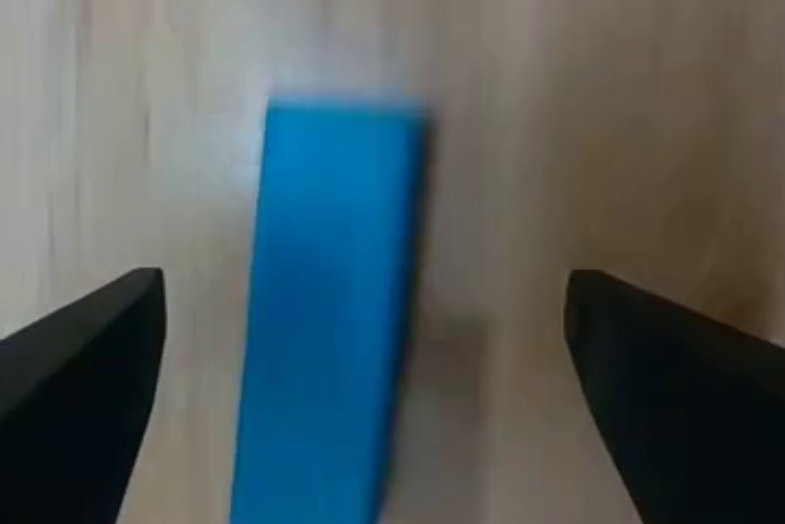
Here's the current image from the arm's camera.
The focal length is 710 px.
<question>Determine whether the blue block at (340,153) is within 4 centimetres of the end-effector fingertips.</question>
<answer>yes</answer>
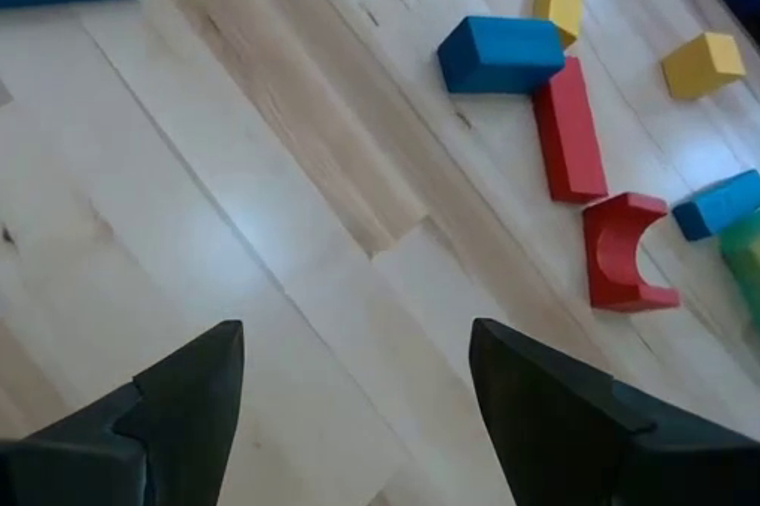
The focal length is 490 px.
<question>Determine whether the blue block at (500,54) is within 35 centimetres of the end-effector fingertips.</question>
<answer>yes</answer>
